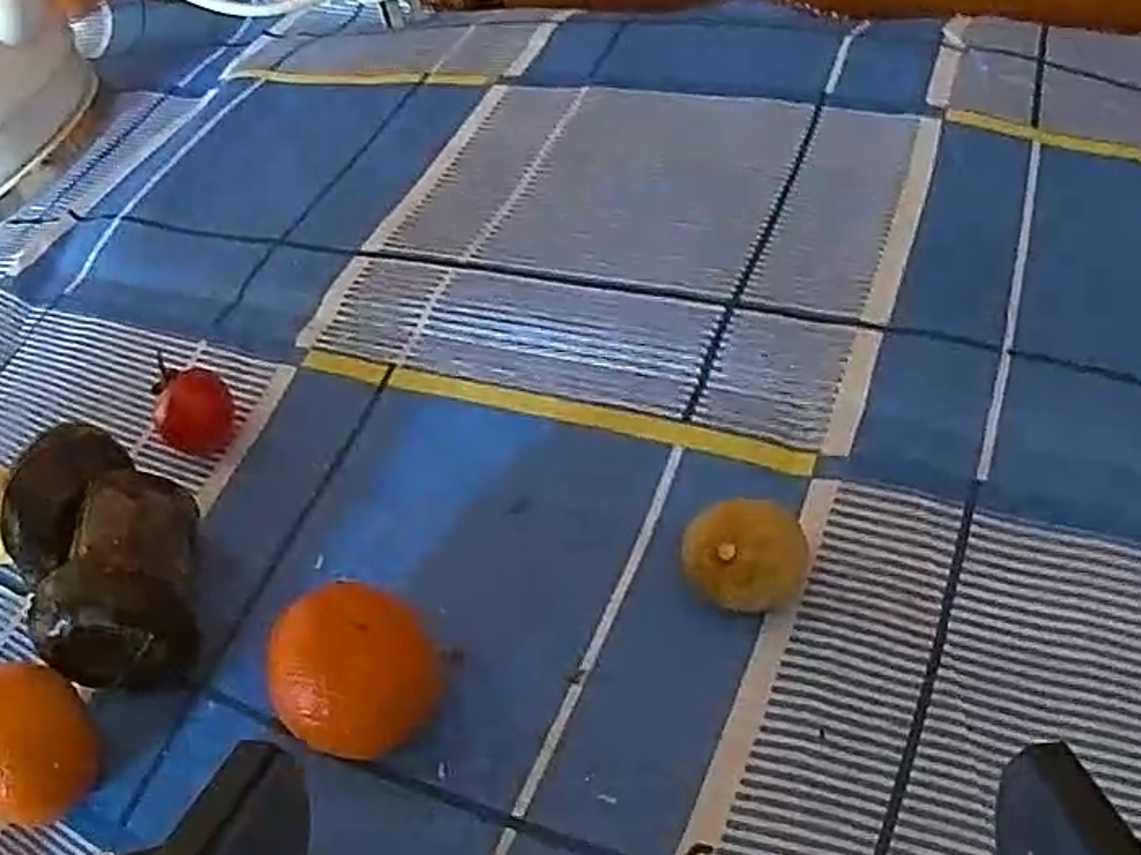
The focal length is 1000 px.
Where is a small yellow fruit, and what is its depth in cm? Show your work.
Pixel: (747, 557)
Edges: (680, 555), (809, 555)
Apparent size = 809 - 680 = 129 px
Real size ≈ 2.8 cm
Depth = focal length · real size / apparent size = 1000 · 2.8 / 129 = 21.7 cm
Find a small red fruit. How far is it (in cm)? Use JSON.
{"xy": [197, 411], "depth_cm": 27.6}
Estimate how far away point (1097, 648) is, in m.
0.206
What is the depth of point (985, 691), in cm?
20.6
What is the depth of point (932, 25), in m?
0.365
